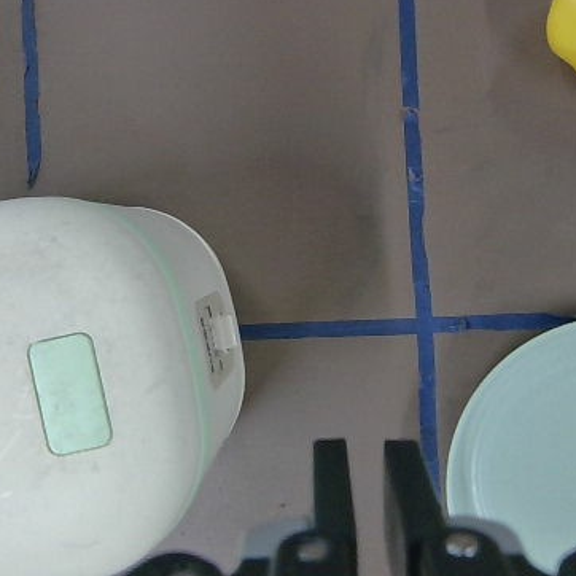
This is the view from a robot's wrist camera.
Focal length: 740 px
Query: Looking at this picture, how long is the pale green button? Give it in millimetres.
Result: 44 mm.
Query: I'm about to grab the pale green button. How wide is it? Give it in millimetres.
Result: 25 mm.
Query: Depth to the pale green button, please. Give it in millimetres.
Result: 283 mm.
